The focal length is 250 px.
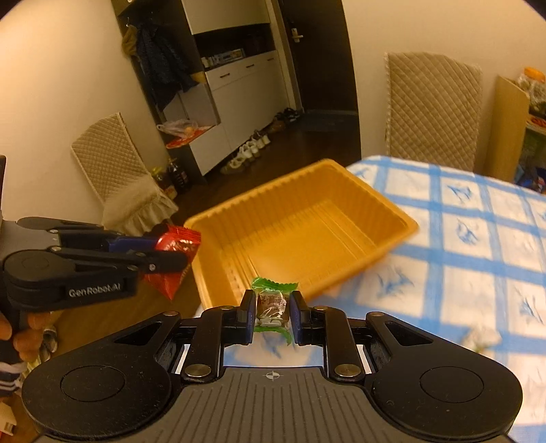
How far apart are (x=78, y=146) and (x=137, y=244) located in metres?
1.754

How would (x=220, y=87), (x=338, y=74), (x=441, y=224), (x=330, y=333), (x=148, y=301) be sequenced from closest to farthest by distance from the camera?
(x=330, y=333) < (x=441, y=224) < (x=148, y=301) < (x=220, y=87) < (x=338, y=74)

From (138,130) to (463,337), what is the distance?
2.210m

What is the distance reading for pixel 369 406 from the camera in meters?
0.043

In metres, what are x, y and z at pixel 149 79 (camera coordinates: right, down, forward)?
(-0.952, -1.204, 1.527)

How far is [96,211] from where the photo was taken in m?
1.581

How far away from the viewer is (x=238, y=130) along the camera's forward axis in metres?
2.262

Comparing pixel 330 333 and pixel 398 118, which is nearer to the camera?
pixel 330 333

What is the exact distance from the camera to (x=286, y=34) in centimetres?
228.5

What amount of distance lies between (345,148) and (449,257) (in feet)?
6.690

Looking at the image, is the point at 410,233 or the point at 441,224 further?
the point at 441,224

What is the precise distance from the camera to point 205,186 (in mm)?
2132

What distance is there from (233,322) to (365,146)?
146.5cm

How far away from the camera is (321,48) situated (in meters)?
2.281

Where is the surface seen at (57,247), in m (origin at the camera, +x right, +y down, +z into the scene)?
(-0.138, 0.008, 0.120)

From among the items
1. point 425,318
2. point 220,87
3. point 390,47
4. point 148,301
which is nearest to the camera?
point 425,318

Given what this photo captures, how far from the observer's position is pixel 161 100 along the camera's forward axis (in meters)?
1.710

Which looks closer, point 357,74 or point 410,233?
point 410,233

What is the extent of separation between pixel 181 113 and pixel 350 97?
1.870m

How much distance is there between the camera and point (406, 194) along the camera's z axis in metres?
0.421

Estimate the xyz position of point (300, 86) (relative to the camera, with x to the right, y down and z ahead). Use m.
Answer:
(0.343, -1.862, 2.782)

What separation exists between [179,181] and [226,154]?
0.493 m

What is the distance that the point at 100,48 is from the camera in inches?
46.11
